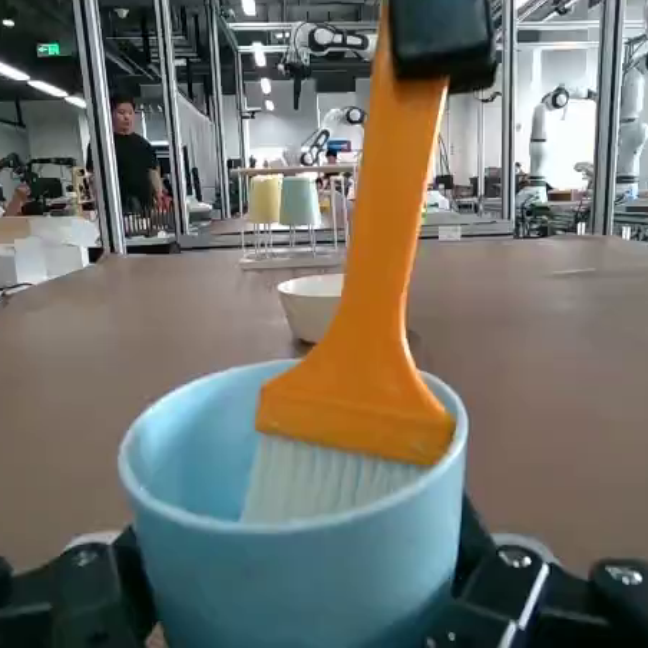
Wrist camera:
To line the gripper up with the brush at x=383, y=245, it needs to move 1.6 centimetres right.
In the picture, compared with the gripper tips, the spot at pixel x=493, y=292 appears higher.
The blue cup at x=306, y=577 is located 6.9 centimetres from the end effector's fingertips.
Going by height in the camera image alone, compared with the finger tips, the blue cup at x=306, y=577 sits lower.
